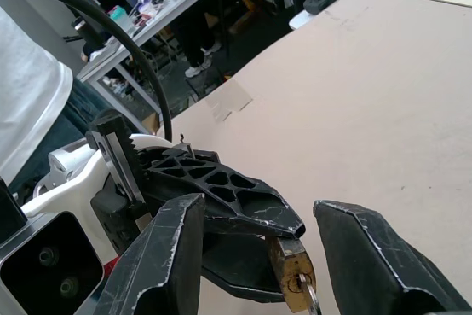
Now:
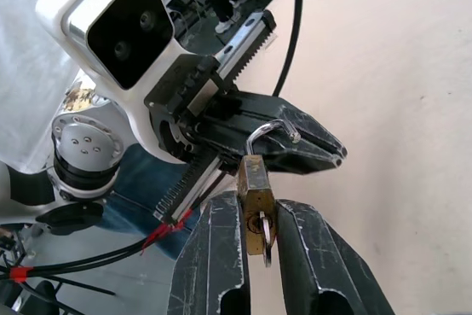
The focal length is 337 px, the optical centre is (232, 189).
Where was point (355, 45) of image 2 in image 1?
[330, 122]
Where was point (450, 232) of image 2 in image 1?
out of view
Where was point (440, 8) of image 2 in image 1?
[412, 100]
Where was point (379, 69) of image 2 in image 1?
[355, 151]
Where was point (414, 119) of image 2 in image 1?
[393, 212]
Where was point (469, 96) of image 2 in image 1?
[447, 195]
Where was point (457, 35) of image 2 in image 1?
[430, 129]
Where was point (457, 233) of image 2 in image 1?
out of view
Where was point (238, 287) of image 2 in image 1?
on the gripper
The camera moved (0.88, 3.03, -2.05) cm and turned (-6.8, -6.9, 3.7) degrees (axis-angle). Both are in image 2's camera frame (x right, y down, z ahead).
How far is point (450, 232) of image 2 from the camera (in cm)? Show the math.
Match in image 1: out of view, so can't triangulate
Depth by eye ≈ 18.1 cm
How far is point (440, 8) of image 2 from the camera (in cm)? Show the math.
Match in image 1: (412, 100)
Lens distortion: small
With the camera's turn undone = (412, 100) rotated by (6.8, 6.9, -3.7) degrees = (469, 32)
Shift in x = 469 - 440 = 29 px
Pixels from centre = 469 - 232 = 237 px
Depth = (focal length × move right - pixels from centre × move ahead) / shift = (337 × 0.88 - 237 × (-2.05)) / 29 = (296.56 - (-485.85)) / 29 = 782.41 / 29 = 27.0 cm
